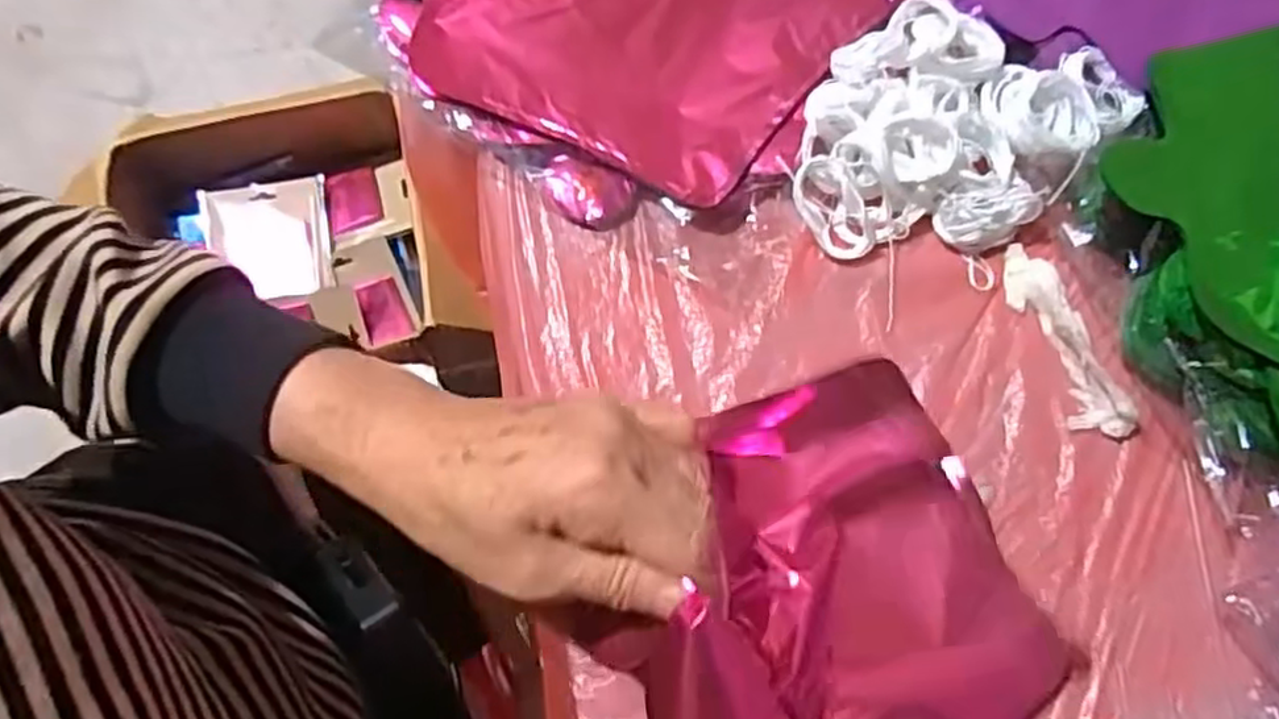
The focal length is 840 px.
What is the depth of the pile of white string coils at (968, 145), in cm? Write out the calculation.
Edges: (803, 107), (1145, 104)
Physical size ≈ 17.3 cm
Size in the image = √((1145 − 803)² + (107 − 104)²) = 342 px
Depth = focal length × physical size ÷ size in the image = 840 × 17.3 ÷ 342 = 42.5 cm
